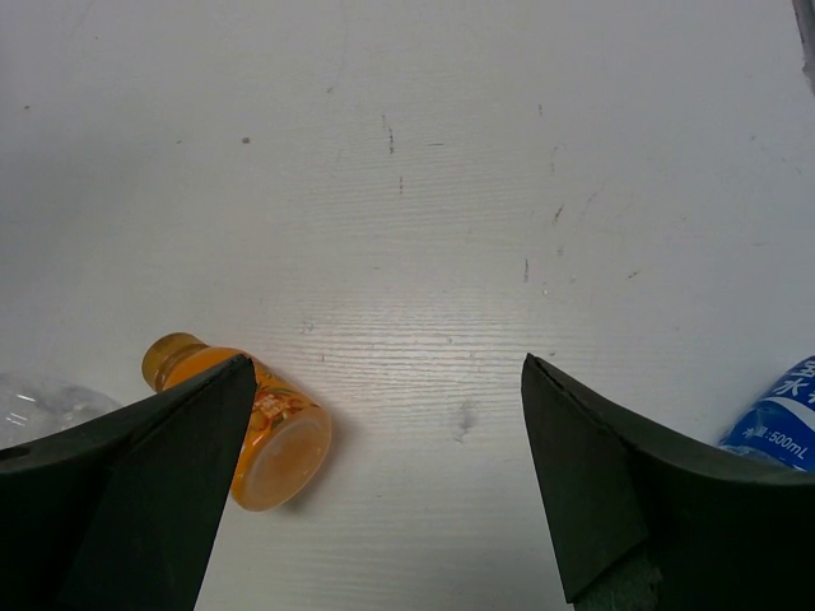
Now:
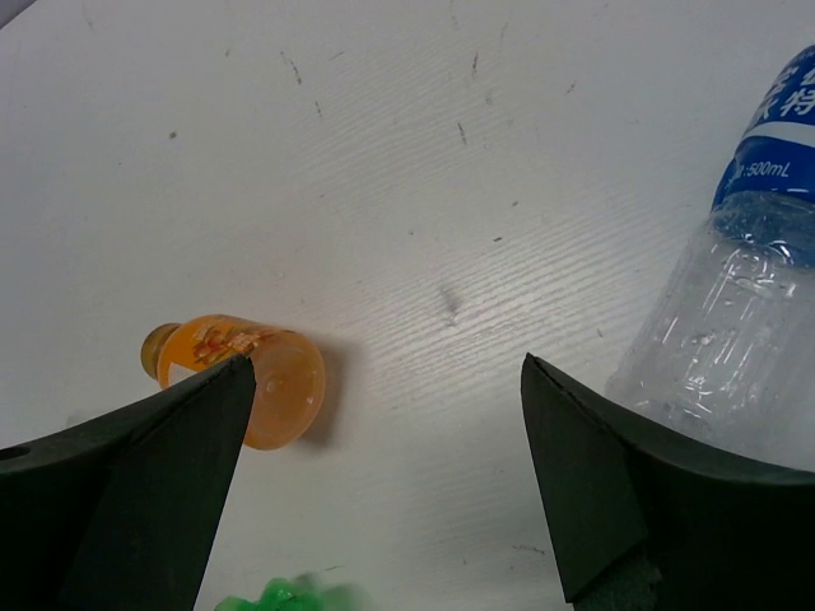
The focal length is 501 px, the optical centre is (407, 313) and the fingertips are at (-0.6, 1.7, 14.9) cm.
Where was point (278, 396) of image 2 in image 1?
[279, 460]
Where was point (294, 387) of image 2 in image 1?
[297, 456]
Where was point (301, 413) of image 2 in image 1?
[292, 481]
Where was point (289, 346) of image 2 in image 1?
[310, 420]
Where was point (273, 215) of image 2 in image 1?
[321, 265]
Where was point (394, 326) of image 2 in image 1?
[404, 419]
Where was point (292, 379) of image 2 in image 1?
[298, 449]
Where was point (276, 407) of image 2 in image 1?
[273, 470]
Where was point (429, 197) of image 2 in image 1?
[478, 314]
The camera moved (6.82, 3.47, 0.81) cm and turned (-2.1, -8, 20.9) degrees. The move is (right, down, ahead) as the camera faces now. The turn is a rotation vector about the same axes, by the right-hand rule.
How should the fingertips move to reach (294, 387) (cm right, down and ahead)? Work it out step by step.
Match in image 1: (297, 456)
Lens distortion: small
Without the rotation = (297, 456) rotated by (2.1, 8, -20.9) degrees = (421, 452)
Disparity in x = 421 - 294 = 127 px
Pixels from centre = 421 - 407 = 14 px
Depth = (focal length * move right - pixels from centre * move ahead) / disparity = (501 * 6.82 - 14 * 0.81) / 127 = (3416.82 - 11.34) / 127 = 3405.48 / 127 = 26.8 cm
Right of the camera = (x - centre x) * depth / focal length = (294 - 407) * 26.8 / 501 = -6.0 cm
Down from the camera = (y - centre y) * depth / focal length = (387 - 313) * 26.8 / 501 = 4.0 cm
Offset = (right, down, depth) - fingertips = (-6.0, 4.0, 26.8) - (-0.6, 1.7, 14.9) = (-5.4, 2.3, 11.9) cm
Between the fingers? no
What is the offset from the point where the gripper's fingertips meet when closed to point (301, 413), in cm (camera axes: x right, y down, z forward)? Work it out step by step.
Match in image 1: (292, 481)
Lens distortion: small
Without the rotation = (292, 481) rotated by (2.1, 8, -20.9) degrees = (425, 476)
Disparity in x = 425 - 301 = 124 px
Pixels from centre = 425 - 407 = 18 px
Depth = (focal length * move right - pixels from centre * move ahead) / disparity = (501 * 6.82 - 18 * 0.81) / 124 = (3416.82 - 14.58) / 124 = 3402.24 / 124 = 27.4 cm
Right of the camera = (x - centre x) * depth / focal length = (301 - 407) * 27.4 / 501 = -5.8 cm
Down from the camera = (y - centre y) * depth / focal length = (413 - 313) * 27.4 / 501 = 5.5 cm
Offset = (right, down, depth) - fingertips = (-5.8, 5.5, 27.4) - (-0.6, 1.7, 14.9) = (-5.2, 3.8, 12.5) cm
Between the fingers? no
